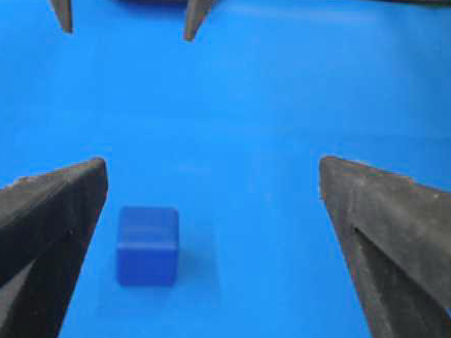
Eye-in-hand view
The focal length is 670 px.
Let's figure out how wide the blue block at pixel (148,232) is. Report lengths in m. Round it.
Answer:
I'd estimate 0.04 m.
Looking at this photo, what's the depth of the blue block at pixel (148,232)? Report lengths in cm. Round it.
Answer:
Its depth is about 42 cm.
